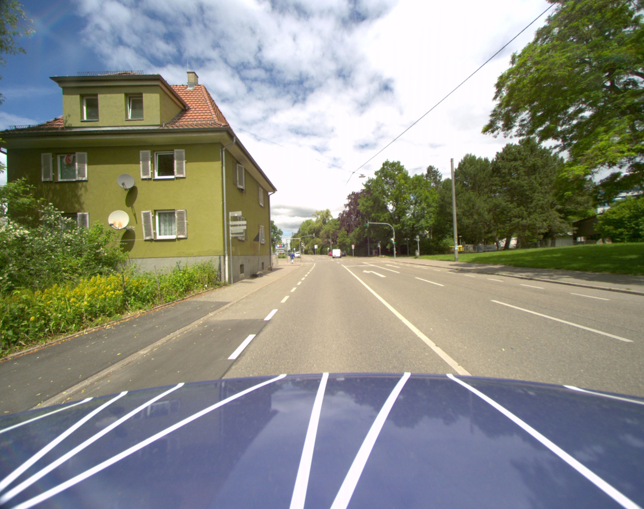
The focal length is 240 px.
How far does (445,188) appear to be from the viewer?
40.0m

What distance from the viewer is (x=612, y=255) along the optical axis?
52.2 feet

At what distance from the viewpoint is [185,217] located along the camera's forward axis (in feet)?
35.9

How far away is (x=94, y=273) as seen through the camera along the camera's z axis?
25.8 feet

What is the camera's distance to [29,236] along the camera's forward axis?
22.7 feet

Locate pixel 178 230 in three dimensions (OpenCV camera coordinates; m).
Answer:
(-6.41, -1.05, 10.94)

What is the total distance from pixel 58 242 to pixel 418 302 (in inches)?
431

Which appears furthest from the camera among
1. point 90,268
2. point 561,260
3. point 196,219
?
point 561,260

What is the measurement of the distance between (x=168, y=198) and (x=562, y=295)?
15.7m

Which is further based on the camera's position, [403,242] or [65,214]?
[403,242]

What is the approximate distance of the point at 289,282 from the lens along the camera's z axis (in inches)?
529

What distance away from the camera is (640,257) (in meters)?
14.1

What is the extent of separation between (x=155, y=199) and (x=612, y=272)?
68.1 feet

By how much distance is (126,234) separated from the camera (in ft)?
36.2

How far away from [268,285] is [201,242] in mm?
3680

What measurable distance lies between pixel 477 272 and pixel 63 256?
1903 cm

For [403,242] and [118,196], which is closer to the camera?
[118,196]

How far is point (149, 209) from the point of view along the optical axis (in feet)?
36.1

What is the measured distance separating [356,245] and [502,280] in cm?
4950

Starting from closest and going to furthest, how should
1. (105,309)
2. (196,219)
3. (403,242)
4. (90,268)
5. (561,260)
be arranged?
(105,309)
(90,268)
(196,219)
(561,260)
(403,242)

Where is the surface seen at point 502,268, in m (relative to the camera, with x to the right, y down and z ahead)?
(12.13, 0.96, 16.01)

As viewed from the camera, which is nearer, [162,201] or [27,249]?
[27,249]

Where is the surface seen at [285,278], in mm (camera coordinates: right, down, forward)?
(-2313, 1535, 15412)
